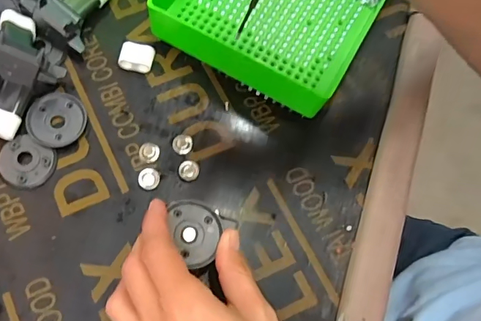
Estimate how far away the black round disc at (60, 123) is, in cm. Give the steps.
Edges: (25, 120), (87, 119)
True size ≈ 4.6 cm
Size in pixels = √((87 − 25)² + (120 − 119)²) = 62 px
Focal length ≈ 430 px
Distance = focal length × true size / size in pixels = 430 × 4.6 / 62 = 31.9 cm
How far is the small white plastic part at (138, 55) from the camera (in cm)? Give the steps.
Edges: (119, 54), (153, 62)
True size ≈ 2.8 cm
Size in pixels = √((153 − 119)² + (62 − 54)²) = 35 px
Distance = focal length × true size / size in pixels = 430 × 2.8 / 35 = 34.4 cm
